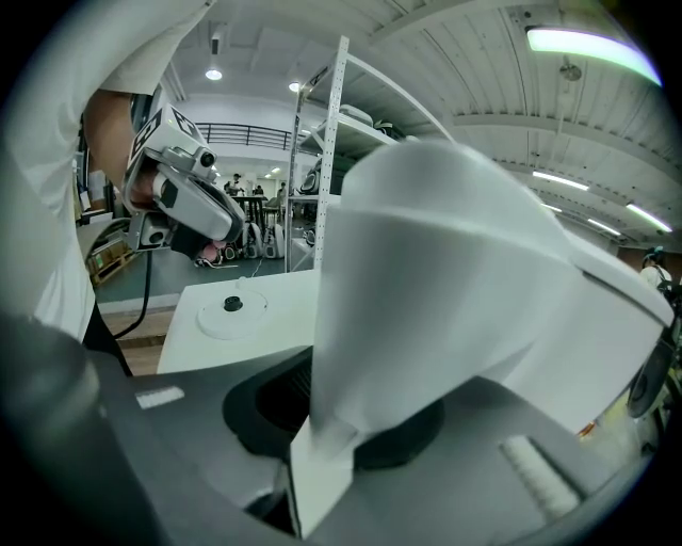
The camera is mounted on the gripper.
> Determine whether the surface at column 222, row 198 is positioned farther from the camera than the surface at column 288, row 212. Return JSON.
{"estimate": false}
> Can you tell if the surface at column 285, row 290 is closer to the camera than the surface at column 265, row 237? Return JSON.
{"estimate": true}
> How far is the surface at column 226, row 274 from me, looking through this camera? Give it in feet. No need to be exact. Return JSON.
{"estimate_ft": 5}
